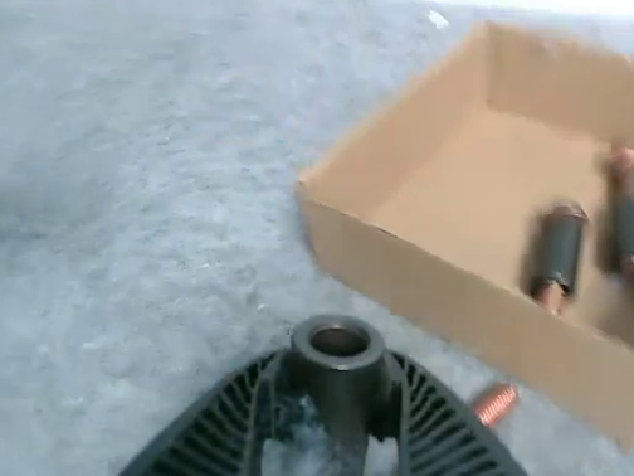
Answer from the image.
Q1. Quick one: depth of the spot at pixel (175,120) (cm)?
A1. 36.7 cm

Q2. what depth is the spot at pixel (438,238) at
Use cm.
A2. 25.9 cm

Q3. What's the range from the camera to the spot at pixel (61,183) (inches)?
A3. 13.3 in

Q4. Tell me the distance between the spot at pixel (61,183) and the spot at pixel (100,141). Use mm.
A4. 39 mm

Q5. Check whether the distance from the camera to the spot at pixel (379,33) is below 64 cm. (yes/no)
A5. Yes

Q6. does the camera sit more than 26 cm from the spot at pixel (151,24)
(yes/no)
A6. Yes

